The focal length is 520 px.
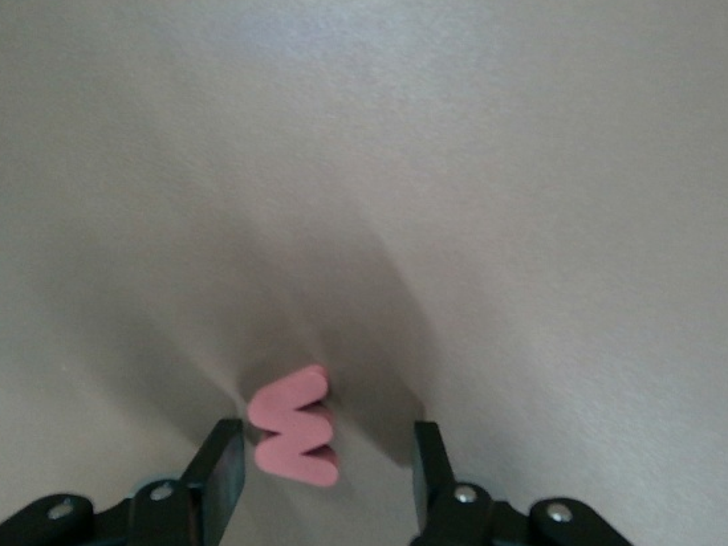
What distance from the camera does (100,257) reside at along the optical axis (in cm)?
15.2

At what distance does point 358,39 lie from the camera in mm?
142

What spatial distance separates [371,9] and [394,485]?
0.467 feet

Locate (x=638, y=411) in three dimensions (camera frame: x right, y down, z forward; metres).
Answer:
(0.085, 0.043, 0.159)

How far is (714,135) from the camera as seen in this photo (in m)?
0.15

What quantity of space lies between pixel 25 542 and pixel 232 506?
0.06 metres

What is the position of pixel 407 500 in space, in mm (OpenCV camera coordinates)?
(14, 72, 163)

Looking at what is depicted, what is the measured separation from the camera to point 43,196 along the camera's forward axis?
149 millimetres

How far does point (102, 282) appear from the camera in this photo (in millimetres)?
153

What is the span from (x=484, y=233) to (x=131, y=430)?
124mm

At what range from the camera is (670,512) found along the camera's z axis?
16.4 centimetres

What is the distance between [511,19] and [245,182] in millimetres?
88

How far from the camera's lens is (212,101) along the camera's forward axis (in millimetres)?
145

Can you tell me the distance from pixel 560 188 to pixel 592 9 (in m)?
0.05

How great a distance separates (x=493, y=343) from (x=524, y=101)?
0.07 metres

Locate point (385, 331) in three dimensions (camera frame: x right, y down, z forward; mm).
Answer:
(6, 18, 155)

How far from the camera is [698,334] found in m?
0.15

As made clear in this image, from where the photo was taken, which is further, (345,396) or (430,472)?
(345,396)

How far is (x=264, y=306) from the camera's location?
0.505 ft

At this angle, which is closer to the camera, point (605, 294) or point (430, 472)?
point (430, 472)
